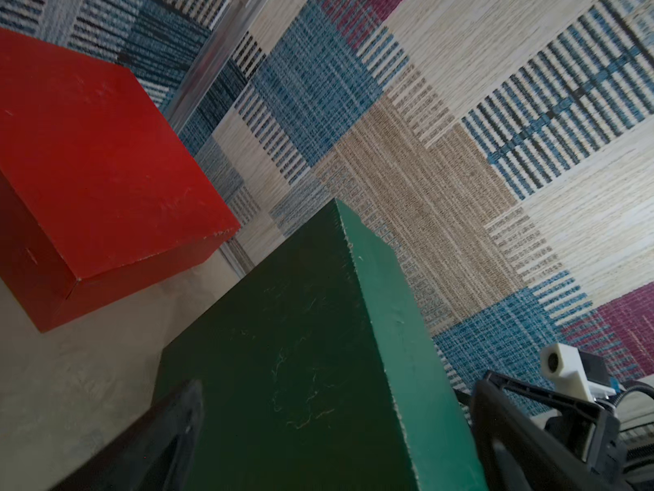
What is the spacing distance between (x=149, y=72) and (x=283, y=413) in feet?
2.000

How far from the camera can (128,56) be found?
0.480m

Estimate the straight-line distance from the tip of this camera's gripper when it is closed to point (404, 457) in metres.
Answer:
0.064

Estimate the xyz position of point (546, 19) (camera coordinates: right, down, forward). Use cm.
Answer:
(31.3, -30.1, 36.8)

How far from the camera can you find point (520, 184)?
16.71 inches

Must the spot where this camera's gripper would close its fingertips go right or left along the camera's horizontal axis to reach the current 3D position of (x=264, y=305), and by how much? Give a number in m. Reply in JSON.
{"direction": "left", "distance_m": 0.062}

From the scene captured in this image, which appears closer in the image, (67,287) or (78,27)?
(67,287)

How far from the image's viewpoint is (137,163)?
0.397 meters

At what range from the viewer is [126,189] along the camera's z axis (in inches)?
14.26

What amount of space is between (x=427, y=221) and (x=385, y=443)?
0.411 metres

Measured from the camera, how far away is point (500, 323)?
1.589 ft

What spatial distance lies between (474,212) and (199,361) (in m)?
0.453

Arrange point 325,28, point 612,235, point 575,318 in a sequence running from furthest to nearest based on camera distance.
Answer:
point 325,28 > point 575,318 > point 612,235

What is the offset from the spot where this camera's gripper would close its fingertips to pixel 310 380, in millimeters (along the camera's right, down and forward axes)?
(-15, 36, 90)

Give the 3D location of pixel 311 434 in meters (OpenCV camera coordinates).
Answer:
(-0.009, 0.107, 0.170)

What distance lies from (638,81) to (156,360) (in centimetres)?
74.3

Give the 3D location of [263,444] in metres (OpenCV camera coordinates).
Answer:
(-0.043, 0.128, 0.195)

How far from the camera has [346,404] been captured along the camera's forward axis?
0.532 ft

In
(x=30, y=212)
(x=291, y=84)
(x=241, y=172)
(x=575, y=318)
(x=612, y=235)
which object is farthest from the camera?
(x=241, y=172)

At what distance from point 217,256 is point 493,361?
1.866 ft

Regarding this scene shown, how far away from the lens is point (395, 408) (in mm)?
141

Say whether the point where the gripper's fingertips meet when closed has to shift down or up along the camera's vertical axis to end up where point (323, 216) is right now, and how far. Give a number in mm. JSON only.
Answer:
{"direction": "up", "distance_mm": 72}

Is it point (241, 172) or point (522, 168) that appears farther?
point (241, 172)

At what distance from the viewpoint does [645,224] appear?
37.7 cm

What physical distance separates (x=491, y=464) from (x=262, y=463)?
0.158 m

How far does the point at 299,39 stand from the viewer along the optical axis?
20.19 inches
